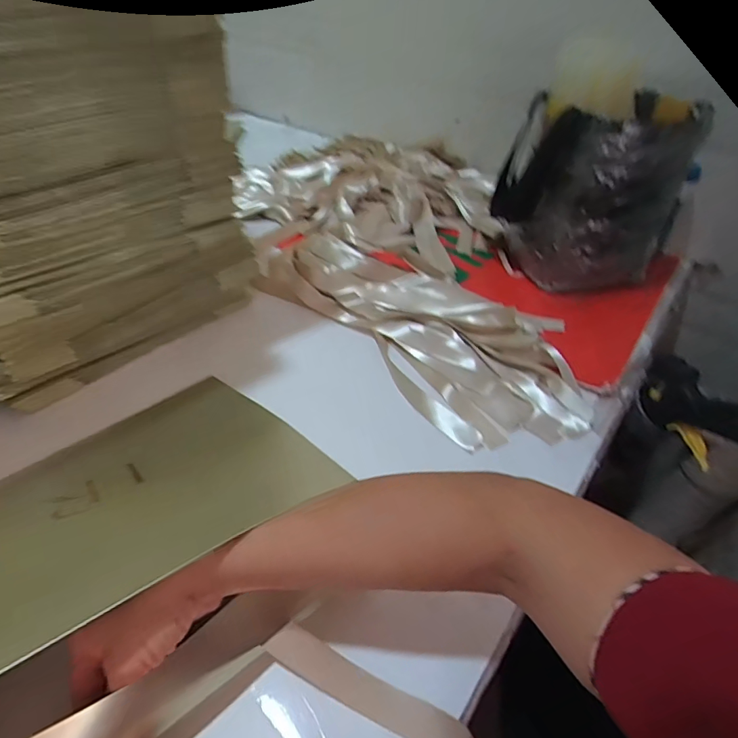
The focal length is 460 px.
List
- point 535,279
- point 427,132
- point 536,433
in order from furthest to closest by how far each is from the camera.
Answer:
1. point 427,132
2. point 535,279
3. point 536,433

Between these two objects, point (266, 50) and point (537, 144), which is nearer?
point (537, 144)

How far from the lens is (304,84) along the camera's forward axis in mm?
1163

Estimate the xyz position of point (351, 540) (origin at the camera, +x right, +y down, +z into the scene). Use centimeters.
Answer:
(-1.0, 10.2, 27.1)

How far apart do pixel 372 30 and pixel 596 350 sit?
0.90 metres

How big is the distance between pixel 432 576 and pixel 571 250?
552 millimetres

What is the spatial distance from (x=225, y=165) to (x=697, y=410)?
0.60 meters

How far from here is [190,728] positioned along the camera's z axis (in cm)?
30.2

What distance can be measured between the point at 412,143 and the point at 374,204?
393mm

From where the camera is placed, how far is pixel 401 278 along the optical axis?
668mm

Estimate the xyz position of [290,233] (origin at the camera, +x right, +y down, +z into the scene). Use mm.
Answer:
(-139, -239, 806)

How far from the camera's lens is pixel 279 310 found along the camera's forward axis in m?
0.65

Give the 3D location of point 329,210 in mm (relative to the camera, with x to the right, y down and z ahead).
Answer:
(-71, -284, 815)

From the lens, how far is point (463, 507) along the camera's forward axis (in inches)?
10.31

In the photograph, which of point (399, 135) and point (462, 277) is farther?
point (399, 135)

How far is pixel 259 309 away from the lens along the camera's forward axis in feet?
2.12

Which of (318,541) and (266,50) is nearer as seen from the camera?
(318,541)

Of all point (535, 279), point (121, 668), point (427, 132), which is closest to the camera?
point (121, 668)

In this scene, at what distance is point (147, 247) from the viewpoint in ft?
1.66

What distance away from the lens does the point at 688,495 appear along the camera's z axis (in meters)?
0.83

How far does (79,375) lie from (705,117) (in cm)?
82.5

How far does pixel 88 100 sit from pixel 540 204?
1.826 ft

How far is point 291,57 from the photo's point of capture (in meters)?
1.14
